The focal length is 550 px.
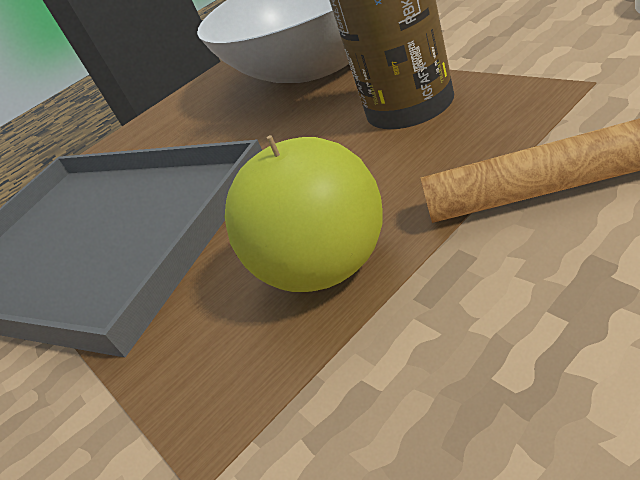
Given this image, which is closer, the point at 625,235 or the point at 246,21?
the point at 625,235

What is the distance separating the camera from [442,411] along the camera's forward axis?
217 millimetres

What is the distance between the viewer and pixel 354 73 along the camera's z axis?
0.381 m

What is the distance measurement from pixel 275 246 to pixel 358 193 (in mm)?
45

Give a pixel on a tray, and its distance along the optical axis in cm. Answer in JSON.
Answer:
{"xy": [109, 241], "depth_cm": 39.8}

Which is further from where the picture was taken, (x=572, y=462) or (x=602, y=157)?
(x=602, y=157)

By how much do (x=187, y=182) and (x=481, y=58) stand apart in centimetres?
24.7

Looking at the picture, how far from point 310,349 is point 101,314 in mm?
146

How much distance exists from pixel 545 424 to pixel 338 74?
369 millimetres

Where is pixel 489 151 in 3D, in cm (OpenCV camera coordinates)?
(10.2, -5.3, 33.3)

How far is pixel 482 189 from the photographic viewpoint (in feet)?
0.912

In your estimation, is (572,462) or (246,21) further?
(246,21)

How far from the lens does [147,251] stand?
1.215 feet

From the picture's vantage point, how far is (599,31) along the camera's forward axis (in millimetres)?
399

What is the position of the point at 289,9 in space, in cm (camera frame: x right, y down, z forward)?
(-3.2, -24.0, 57.5)

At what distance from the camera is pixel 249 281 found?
316mm

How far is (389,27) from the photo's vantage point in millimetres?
341

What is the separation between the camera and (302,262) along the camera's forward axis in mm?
250
